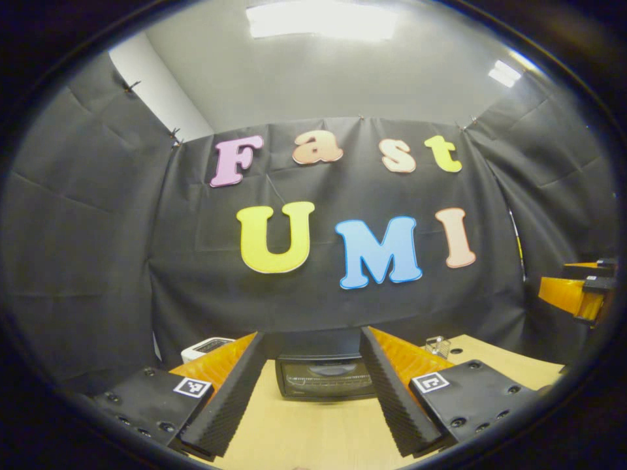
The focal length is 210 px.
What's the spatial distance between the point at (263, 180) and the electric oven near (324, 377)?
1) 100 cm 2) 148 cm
1)

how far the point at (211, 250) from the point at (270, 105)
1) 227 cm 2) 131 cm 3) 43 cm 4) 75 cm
1)

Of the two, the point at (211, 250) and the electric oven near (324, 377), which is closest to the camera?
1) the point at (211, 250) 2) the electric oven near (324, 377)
2)

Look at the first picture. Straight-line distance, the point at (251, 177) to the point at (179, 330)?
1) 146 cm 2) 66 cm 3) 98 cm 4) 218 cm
3)

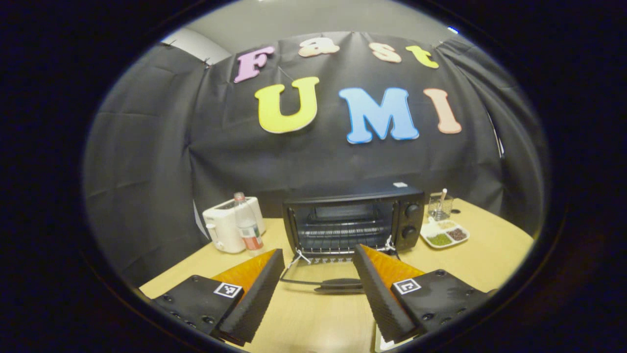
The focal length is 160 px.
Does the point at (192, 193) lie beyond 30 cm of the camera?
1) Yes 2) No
1)

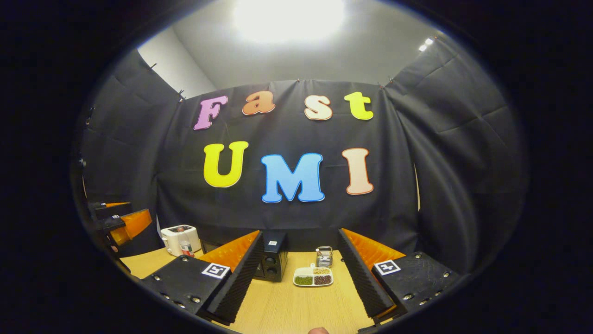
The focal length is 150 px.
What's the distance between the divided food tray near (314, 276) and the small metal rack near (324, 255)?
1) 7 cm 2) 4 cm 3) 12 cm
3)

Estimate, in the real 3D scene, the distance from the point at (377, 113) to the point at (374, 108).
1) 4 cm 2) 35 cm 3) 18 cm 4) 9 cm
1)

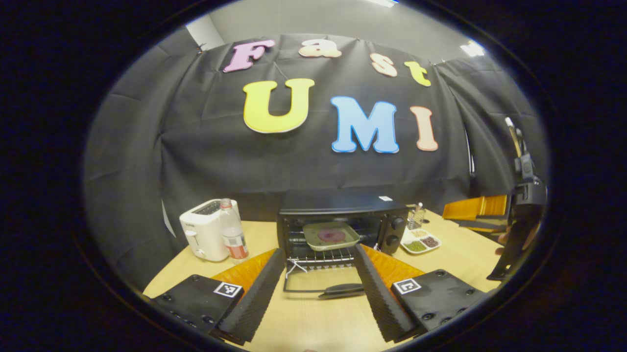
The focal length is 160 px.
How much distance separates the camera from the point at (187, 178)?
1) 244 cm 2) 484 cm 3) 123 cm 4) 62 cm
4)

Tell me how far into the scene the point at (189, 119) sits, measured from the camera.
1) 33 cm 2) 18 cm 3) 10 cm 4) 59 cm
4)

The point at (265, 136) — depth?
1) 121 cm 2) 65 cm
2)

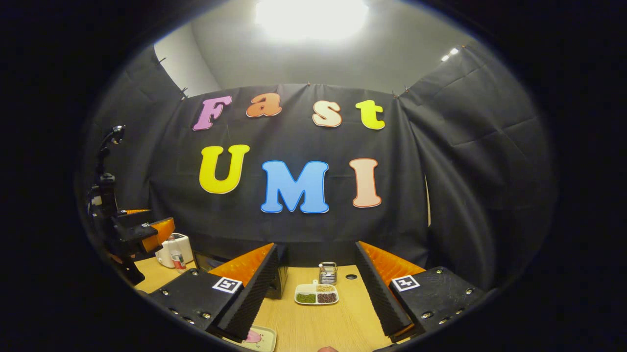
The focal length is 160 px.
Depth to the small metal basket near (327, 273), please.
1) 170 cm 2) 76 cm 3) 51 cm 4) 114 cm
3)

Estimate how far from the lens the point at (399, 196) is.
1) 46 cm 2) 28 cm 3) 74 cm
3)

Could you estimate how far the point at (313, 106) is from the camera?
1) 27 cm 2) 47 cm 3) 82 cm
3)

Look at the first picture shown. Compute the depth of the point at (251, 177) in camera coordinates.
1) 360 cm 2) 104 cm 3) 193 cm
2)

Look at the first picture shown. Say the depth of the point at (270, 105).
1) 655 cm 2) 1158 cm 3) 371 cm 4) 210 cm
4)

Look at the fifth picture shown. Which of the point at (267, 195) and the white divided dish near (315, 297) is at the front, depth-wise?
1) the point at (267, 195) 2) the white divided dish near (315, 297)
2)

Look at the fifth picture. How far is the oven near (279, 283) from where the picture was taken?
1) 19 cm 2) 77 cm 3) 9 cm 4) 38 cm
4)

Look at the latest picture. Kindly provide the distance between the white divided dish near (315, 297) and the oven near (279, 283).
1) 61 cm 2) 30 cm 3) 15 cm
3)

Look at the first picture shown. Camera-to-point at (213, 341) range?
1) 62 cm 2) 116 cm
1)

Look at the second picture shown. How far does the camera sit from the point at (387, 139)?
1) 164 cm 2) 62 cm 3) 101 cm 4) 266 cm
2)

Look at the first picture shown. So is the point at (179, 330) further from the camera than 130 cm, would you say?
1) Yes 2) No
2)

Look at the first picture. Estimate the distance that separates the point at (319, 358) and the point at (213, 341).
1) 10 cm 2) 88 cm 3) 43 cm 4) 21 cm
3)

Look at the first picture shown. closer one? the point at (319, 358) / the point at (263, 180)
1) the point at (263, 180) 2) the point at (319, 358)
2)

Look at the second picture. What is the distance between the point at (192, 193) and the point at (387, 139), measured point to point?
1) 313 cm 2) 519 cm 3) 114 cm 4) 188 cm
3)

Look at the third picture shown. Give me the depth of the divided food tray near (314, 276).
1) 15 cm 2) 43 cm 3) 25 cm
2)

